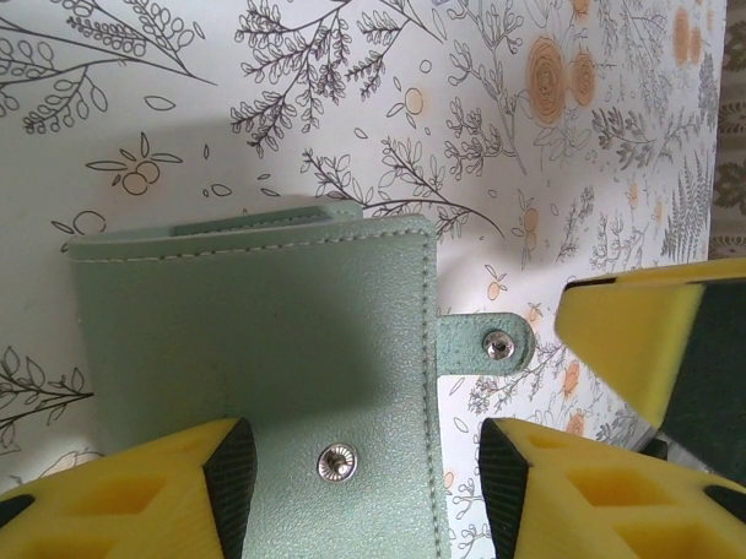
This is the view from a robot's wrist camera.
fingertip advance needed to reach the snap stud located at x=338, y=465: 0.7 cm
